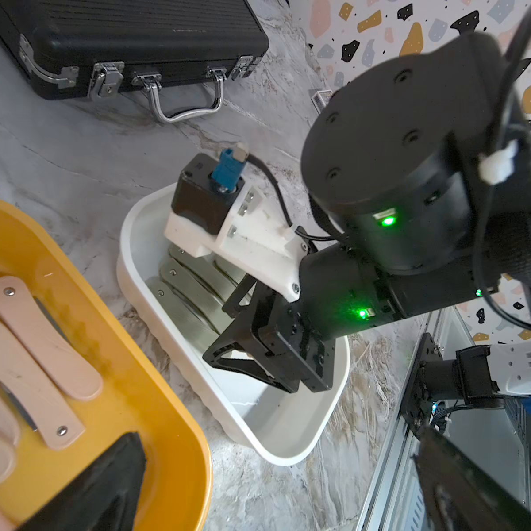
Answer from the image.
<question>Which way should I slide the crop box to centre the black briefcase, left or right?</question>
<answer>left</answer>
<question>Should the operator aim the camera further left or right to frame the black briefcase in the middle?</question>
<answer>left</answer>
